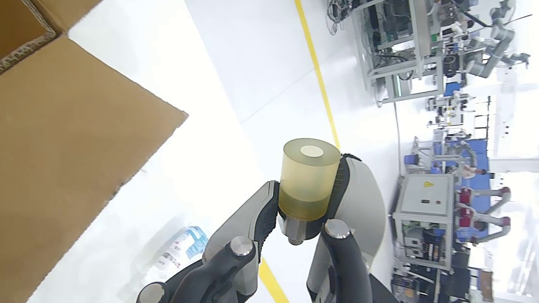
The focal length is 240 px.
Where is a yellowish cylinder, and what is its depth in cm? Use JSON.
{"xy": [309, 182], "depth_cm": 10.0}
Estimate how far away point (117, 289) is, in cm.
36.0
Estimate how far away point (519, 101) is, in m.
4.42
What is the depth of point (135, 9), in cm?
38.1
